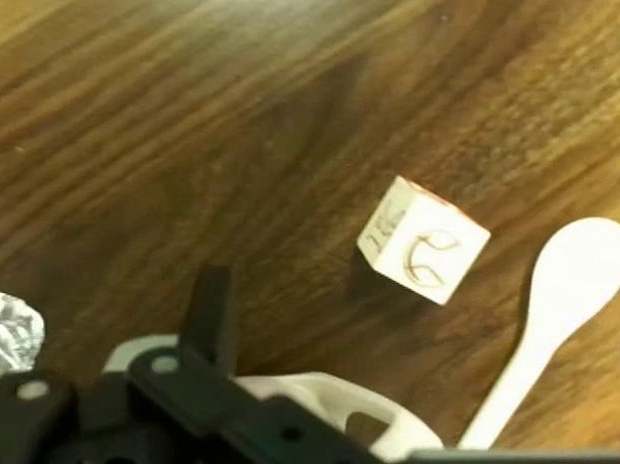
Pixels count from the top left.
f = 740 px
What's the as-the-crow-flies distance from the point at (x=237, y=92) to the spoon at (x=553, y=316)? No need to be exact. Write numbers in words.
one hundred fifty-four millimetres

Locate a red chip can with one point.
not in frame

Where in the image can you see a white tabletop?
can't see any white tabletop

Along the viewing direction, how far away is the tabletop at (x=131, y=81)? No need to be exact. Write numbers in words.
two hundred forty-nine millimetres

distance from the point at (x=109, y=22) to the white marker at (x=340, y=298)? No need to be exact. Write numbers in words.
no white marker in view

